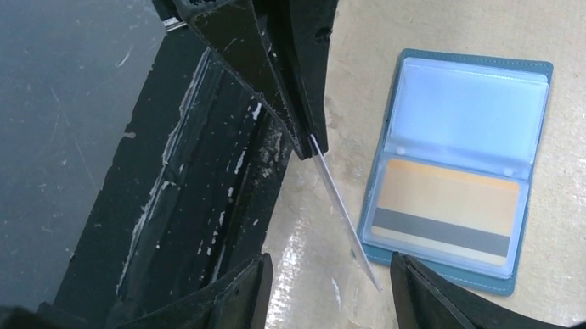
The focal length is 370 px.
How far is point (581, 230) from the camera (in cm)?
22.9
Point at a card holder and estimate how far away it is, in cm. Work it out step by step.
Pixel: (450, 178)
Endpoints: (376, 151), (531, 179)
Span in the image = sqrt((531 - 376)^2 + (179 - 151)^2) = 158 px
Physical span: about 10.2 cm
Depth = focal length * physical span / span in the image = 370 * 10.2 / 158 = 23.9 cm
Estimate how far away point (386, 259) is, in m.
0.245
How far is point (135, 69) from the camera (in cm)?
32.3
